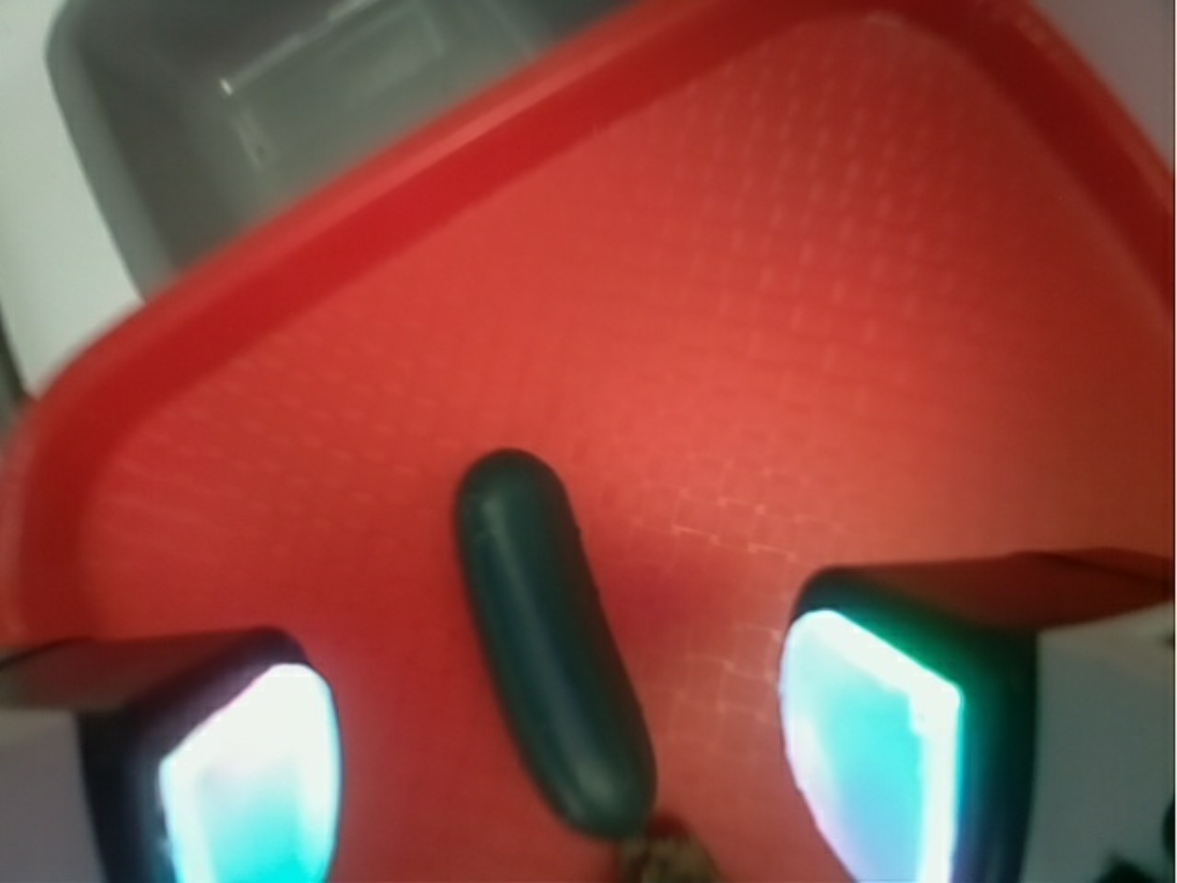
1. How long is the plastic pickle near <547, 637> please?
72 millimetres
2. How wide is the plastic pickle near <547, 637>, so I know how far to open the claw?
23 millimetres
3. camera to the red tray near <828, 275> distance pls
136 millimetres
